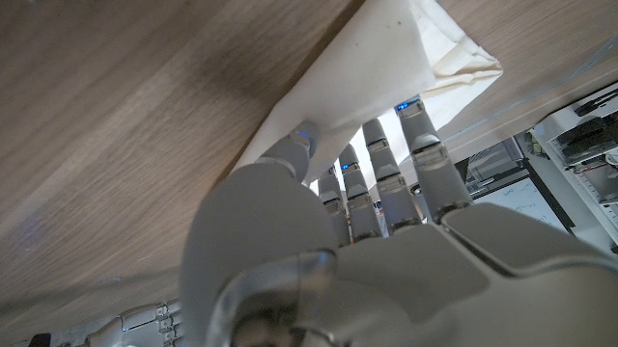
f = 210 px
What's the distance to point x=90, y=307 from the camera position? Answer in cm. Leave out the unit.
50.0
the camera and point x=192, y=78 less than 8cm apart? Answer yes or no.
no
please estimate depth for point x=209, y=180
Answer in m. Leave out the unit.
0.203
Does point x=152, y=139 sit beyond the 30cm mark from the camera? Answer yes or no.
no
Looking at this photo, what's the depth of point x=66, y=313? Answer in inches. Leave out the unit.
18.1
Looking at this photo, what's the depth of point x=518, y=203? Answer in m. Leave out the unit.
1.661
